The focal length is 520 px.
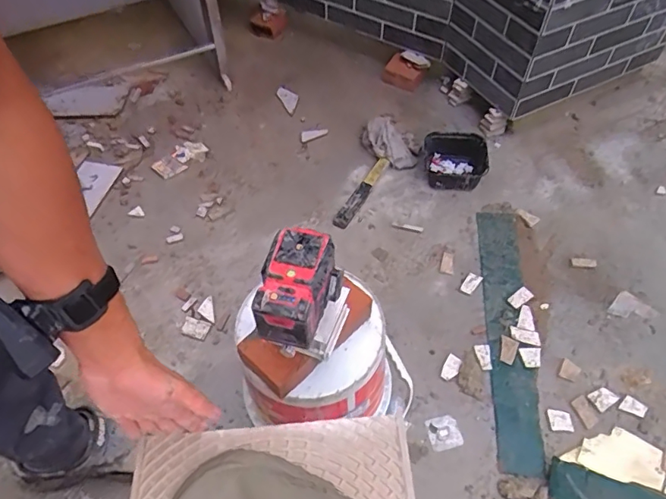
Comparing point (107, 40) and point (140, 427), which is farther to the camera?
point (107, 40)

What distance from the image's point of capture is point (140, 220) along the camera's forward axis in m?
1.324

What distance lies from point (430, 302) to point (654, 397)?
48.6 centimetres

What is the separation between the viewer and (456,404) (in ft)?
3.399

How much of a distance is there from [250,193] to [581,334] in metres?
0.891

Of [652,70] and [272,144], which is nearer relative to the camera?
[272,144]

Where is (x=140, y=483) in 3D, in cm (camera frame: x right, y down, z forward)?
(-20.9, 25.4, 55.9)

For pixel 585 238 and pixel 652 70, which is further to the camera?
pixel 652 70

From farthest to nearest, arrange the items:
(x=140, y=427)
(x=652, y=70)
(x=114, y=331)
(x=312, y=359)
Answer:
(x=652, y=70)
(x=312, y=359)
(x=140, y=427)
(x=114, y=331)

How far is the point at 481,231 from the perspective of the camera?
1414 millimetres

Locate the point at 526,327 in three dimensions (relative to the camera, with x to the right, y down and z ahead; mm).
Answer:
(437, 175, 1162)

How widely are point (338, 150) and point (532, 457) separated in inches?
40.00

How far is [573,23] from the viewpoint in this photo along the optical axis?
2079 mm

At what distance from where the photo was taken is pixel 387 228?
1398 mm

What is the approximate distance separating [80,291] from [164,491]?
0.852 ft

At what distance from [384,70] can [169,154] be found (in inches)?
38.34

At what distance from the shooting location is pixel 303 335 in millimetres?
596

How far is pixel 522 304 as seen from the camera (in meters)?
1.208

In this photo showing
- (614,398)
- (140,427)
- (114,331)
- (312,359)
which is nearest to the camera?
(114,331)

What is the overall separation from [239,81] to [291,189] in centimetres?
52.4

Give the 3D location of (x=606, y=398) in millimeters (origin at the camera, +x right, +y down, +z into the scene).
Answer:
(552, 301, 1042)

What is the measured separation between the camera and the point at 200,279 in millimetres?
1208

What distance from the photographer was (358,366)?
77.6 cm
